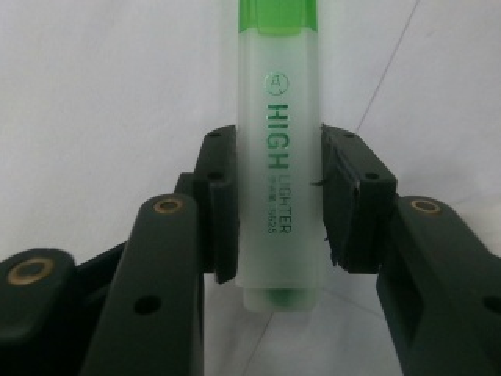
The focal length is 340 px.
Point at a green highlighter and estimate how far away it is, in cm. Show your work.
Location: (277, 165)
Endpoints: (237, 155), (320, 155)
Span in pixels = 320 - 237 = 83 px
Real span ≈ 2.3 cm
Depth = focal length × real span / span in pixels = 340 × 2.3 / 83 = 9.4 cm
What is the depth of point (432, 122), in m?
0.112
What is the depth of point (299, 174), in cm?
8.9
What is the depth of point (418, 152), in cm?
11.2
